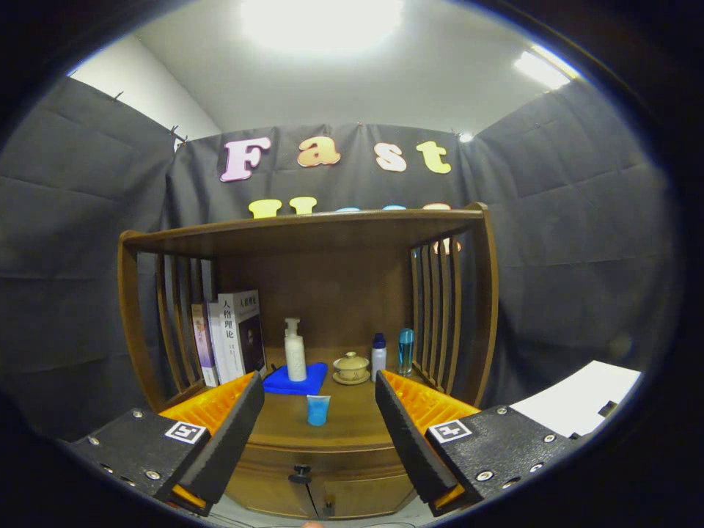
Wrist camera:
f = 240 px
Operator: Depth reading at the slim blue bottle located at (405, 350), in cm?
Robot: 52.1 cm
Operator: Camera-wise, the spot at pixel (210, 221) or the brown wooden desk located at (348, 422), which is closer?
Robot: The brown wooden desk located at (348, 422)
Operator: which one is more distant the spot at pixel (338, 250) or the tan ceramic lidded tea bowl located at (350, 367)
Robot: The spot at pixel (338, 250)
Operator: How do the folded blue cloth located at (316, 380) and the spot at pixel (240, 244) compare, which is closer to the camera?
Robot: The spot at pixel (240, 244)
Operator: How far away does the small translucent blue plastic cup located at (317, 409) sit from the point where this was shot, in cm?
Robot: 32.5 cm
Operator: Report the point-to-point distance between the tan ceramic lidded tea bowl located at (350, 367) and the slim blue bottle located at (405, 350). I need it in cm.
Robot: 13.6 cm
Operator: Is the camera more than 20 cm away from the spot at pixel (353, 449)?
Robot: Yes
